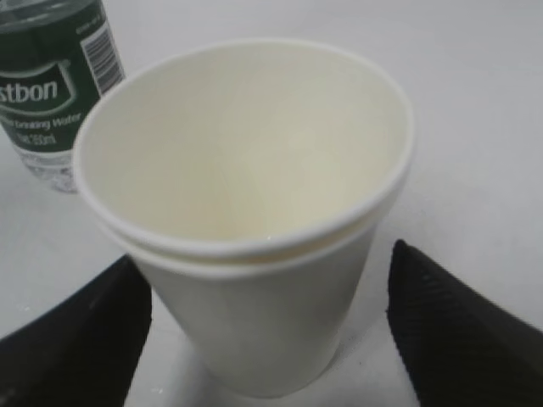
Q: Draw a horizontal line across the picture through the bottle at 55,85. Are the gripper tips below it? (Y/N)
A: Y.
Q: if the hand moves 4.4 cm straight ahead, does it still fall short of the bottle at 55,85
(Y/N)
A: Y
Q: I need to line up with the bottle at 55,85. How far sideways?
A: Something like 83 mm to the left.
